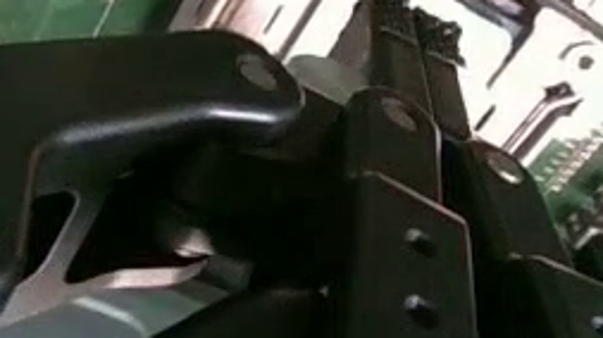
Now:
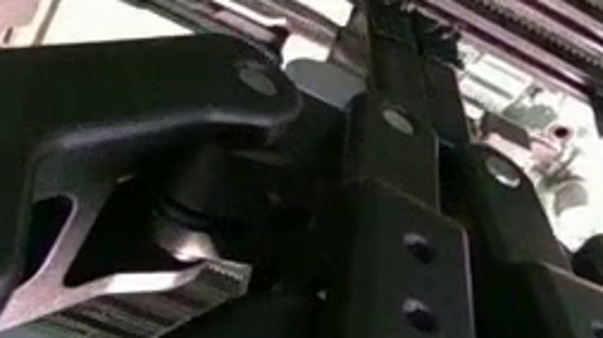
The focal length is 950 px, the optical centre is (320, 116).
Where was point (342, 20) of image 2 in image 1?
out of view
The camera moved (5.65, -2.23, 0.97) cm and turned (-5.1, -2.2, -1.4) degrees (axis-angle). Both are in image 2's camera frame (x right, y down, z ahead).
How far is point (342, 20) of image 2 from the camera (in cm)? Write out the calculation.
Same point in image 1: out of view, so can't triangulate
Depth ≈ 17.4 cm
